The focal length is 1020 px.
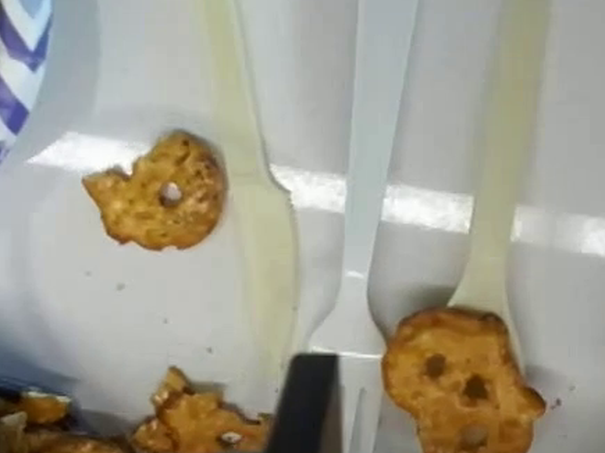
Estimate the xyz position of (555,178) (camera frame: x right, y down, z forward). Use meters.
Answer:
(0.075, -0.014, 0.297)

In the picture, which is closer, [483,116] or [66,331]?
[483,116]

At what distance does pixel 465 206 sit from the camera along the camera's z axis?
30.4 centimetres

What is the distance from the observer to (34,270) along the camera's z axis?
33.5 centimetres

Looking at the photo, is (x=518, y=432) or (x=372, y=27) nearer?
(x=372, y=27)

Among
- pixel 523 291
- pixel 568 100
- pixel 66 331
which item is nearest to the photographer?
pixel 568 100

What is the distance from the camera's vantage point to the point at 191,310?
33.1 cm

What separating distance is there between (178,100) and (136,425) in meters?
0.11

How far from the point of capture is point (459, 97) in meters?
0.29

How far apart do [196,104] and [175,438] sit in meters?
0.11

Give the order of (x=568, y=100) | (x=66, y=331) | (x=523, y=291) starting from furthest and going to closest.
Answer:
(x=66, y=331), (x=523, y=291), (x=568, y=100)

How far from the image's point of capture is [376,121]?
0.30 meters

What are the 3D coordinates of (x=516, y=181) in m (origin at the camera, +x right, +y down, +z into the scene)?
(0.063, -0.013, 0.294)

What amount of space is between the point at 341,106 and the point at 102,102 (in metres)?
0.07

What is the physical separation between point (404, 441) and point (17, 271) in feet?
0.44

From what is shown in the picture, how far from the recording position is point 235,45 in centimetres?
30.1

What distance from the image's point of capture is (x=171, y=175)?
313 mm

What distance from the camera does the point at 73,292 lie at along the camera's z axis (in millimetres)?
335

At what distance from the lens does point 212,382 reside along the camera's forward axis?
13.32 inches

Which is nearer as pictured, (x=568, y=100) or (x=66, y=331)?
(x=568, y=100)

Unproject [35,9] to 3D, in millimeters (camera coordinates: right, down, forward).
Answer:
(-66, -54, 271)

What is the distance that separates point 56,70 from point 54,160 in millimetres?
27

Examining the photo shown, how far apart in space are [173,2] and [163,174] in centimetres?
5.0
